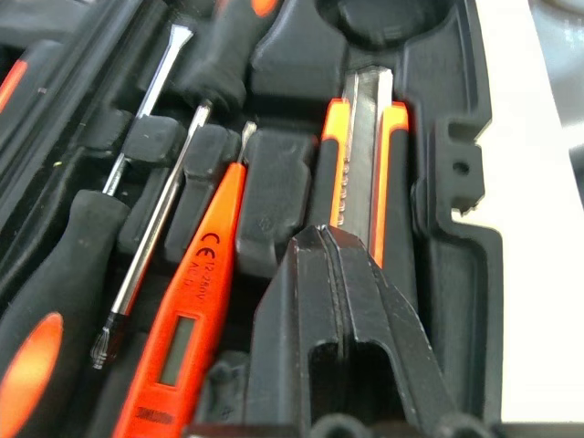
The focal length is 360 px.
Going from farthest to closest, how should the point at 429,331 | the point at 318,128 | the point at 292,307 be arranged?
the point at 318,128, the point at 429,331, the point at 292,307

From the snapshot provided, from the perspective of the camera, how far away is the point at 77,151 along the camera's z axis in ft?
0.416

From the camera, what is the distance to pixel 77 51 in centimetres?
14.0

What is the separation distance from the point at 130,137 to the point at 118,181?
0.053ft

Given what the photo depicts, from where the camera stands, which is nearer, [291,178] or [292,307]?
[292,307]

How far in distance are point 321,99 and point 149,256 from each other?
8.2 cm

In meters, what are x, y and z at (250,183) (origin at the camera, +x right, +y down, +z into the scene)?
(-0.013, -0.011, 0.114)

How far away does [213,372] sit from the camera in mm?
91

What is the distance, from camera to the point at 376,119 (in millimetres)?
126

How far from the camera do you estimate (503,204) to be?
0.113 metres

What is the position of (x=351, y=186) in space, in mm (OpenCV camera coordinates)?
(19, -11, 114)

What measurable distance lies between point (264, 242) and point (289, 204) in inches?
0.55

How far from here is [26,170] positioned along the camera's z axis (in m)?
0.116

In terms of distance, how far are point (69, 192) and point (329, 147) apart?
8.9cm

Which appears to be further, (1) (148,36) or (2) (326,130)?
(1) (148,36)

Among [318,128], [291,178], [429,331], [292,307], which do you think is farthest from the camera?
[318,128]

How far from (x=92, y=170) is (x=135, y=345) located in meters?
0.065

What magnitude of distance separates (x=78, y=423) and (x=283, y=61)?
134 mm

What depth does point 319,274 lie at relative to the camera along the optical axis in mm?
69

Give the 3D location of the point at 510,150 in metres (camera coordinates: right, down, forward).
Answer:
(0.076, -0.024, 0.124)

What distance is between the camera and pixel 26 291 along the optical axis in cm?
10.2

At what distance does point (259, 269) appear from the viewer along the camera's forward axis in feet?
0.351
